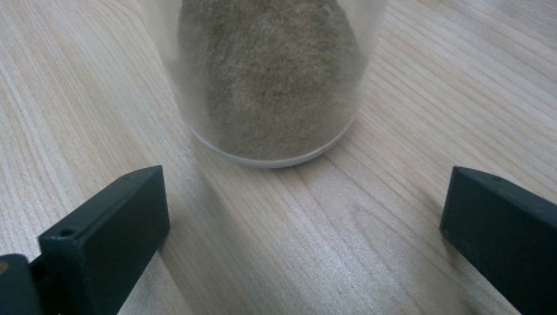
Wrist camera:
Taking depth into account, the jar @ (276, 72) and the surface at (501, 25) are 5in apart.
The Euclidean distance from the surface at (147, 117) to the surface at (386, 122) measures 4in.
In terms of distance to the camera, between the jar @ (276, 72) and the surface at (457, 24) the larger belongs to the surface at (457, 24).
